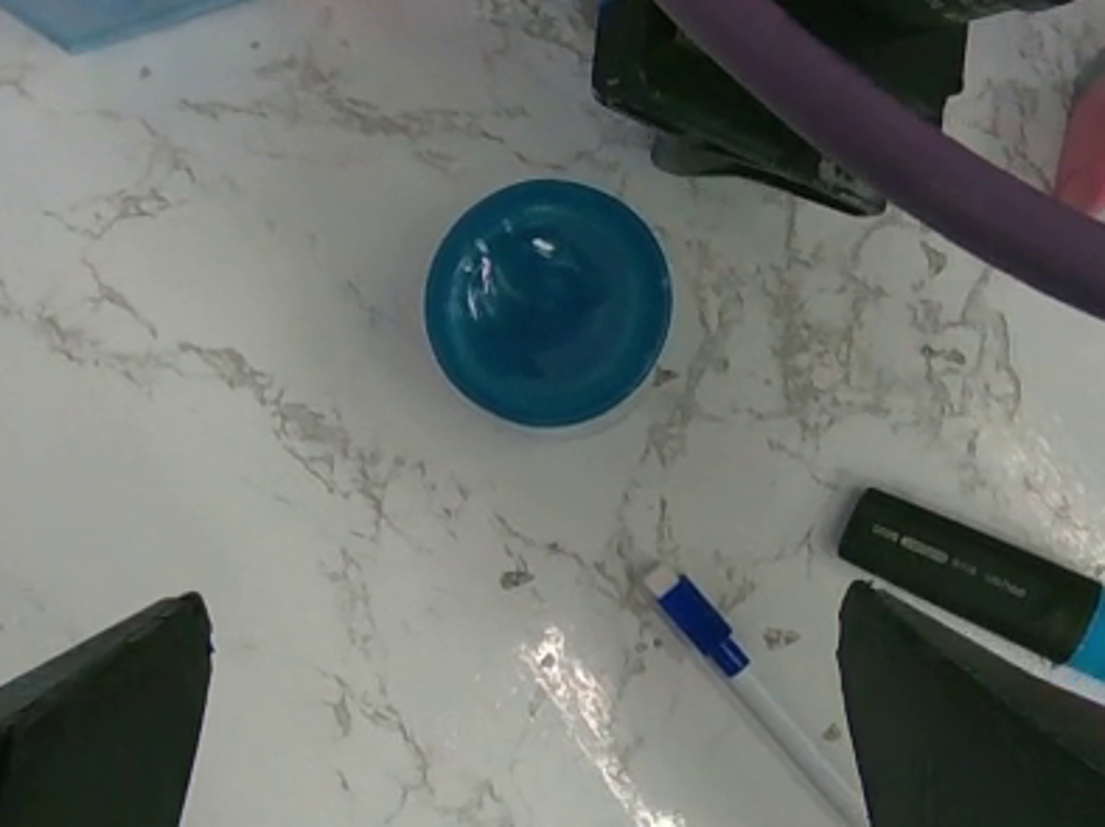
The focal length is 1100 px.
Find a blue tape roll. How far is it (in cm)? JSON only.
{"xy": [545, 306], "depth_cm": 28.3}
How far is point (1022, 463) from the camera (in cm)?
33.8
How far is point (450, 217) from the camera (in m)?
0.359
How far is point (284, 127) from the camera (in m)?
0.366
